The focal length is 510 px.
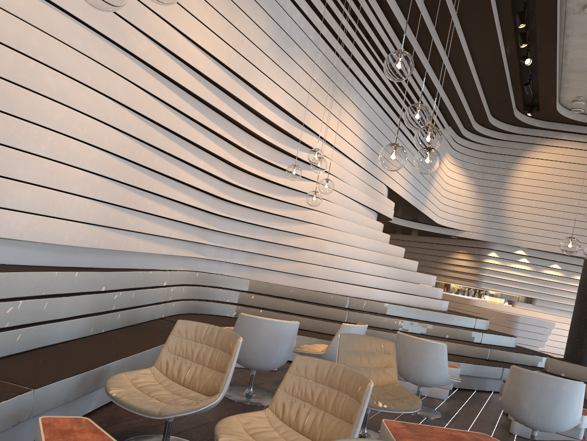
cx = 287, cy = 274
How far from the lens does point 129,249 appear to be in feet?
14.3

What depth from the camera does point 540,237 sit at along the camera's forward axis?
1322cm

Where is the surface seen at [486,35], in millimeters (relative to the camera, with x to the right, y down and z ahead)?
(3507, -4217, 8917)

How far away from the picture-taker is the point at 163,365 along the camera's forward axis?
3.24 metres

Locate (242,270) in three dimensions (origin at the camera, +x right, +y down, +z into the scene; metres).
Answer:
(-0.60, -0.07, 6.70)

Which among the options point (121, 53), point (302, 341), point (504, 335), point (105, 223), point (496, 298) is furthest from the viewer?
point (496, 298)

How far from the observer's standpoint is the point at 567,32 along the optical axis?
29.6 feet

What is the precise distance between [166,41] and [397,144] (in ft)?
6.85

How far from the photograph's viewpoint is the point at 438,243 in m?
15.3

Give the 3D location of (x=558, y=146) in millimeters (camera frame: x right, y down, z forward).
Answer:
(6998, -3336, 13078)

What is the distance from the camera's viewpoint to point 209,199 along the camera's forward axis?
552 cm

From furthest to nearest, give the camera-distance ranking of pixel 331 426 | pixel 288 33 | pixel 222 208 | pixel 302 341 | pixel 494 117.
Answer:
pixel 494 117 → pixel 302 341 → pixel 222 208 → pixel 288 33 → pixel 331 426

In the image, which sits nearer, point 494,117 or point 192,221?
point 192,221

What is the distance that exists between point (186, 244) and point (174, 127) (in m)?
1.63

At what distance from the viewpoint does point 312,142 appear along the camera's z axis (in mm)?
6345

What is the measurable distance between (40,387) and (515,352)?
21.7ft

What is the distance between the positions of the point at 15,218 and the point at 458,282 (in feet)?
44.2

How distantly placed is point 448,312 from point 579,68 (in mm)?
6362

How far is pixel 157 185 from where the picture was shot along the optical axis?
4436mm

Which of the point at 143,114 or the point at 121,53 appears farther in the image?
the point at 143,114

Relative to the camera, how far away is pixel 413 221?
13799 mm

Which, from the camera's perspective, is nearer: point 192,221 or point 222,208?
point 192,221

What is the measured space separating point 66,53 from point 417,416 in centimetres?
423
